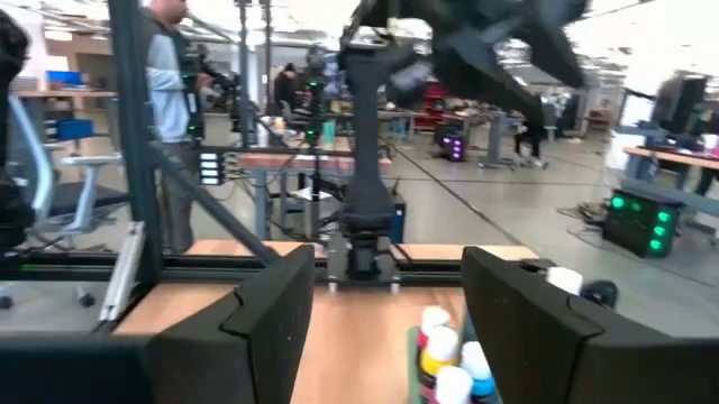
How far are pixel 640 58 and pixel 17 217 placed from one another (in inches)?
220.36

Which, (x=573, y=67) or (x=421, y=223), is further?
(x=421, y=223)

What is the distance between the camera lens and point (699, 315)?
2.161m

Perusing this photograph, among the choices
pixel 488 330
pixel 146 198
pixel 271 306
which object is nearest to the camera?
pixel 271 306

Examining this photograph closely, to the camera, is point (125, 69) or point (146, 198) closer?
point (125, 69)

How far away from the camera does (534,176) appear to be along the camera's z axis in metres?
5.395

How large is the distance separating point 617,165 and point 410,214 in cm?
216.2

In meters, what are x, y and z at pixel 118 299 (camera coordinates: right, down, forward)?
(-0.346, 0.144, 0.523)

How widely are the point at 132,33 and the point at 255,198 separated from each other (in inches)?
55.52

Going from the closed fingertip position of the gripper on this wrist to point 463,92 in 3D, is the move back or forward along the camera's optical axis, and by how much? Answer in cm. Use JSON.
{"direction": "forward", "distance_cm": 18.2}

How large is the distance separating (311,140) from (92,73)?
427.0 cm

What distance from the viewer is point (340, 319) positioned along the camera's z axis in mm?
540

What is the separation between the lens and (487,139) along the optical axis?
235.97 inches

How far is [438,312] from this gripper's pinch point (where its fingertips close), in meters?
0.304

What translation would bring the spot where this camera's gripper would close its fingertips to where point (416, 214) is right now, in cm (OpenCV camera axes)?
(58.7, 14.0, 362.3)

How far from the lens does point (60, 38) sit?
166.74 inches

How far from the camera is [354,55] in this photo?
57.7cm

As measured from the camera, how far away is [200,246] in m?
0.764

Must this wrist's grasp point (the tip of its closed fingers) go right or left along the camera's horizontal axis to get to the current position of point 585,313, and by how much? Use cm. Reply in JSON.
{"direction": "right", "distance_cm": 3.1}

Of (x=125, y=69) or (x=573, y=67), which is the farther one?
(x=125, y=69)

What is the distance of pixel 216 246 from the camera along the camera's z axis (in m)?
0.766

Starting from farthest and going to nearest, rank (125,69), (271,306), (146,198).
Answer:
(146,198), (125,69), (271,306)

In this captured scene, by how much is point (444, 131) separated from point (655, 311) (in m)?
4.444

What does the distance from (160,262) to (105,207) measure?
1.767m

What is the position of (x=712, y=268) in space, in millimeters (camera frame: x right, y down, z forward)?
(2757, 540, 2814)

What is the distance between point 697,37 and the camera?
371.9 centimetres

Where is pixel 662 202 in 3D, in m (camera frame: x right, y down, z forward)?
(2.405, 0.026, 2.855)
